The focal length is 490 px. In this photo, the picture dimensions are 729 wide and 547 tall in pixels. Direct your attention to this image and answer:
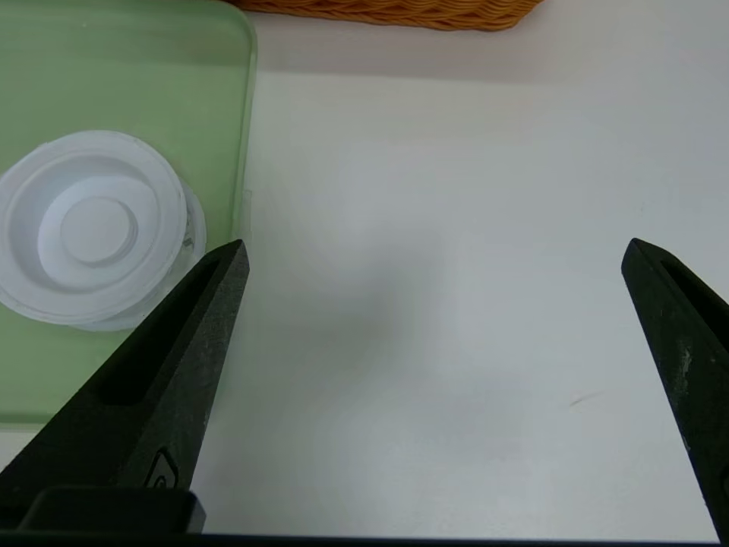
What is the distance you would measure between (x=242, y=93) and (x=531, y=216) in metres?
0.199

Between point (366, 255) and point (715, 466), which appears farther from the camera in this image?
point (366, 255)

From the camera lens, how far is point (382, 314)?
0.284 m

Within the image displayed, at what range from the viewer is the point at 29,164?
0.271 meters

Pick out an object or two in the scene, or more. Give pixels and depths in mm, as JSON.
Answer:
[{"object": "white tabletop", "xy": [478, 189], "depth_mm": 304}]

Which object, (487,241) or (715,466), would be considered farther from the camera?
(487,241)

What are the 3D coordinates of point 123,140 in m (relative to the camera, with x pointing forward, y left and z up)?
(0.272, 0.129, 0.072)

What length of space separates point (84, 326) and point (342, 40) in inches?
9.41

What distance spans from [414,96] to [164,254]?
0.183 metres

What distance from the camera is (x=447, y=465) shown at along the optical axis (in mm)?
262

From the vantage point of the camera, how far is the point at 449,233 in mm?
297

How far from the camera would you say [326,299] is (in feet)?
0.938

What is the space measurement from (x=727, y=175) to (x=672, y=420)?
165mm

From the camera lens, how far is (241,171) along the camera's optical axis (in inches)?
11.96

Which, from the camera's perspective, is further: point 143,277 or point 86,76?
point 86,76

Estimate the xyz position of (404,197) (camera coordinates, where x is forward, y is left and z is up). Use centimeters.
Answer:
(30.3, -2.5, 4.7)

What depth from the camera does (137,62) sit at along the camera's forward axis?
325mm

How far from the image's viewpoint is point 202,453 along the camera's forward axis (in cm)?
26.5
